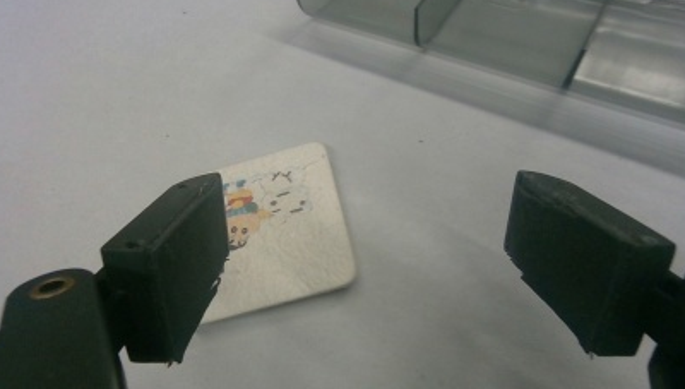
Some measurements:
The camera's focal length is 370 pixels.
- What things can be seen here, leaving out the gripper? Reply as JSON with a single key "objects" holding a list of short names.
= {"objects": ["square card with a cartoon print", "clear plastic divided tray", "white surface"]}
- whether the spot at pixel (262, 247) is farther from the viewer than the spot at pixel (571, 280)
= Yes.
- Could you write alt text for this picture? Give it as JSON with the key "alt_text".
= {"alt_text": "Two dark gripper fingers over a pale surface, with a cartoon-printed square lying near the left finger and a clear compartmented container at the top right."}
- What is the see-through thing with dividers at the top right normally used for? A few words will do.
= sorting and holding small items
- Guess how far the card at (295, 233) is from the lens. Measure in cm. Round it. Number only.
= 12
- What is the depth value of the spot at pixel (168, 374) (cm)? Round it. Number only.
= 11
